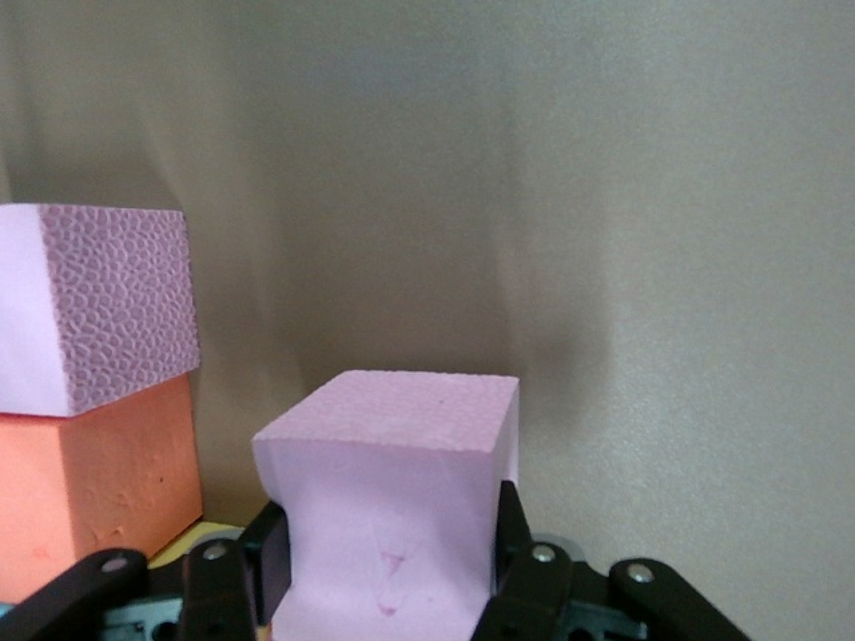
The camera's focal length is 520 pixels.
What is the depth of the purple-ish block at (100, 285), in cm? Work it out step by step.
Actual size ≈ 6.0 cm
Edges: (100, 207), (100, 406)
Size in the image = 406 − 207 = 199 px
Depth = focal length × actual size ÷ size in the image = 520 × 6.0 ÷ 199 = 15.7 cm
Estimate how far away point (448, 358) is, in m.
0.180
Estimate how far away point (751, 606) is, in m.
0.173
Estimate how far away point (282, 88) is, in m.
0.176
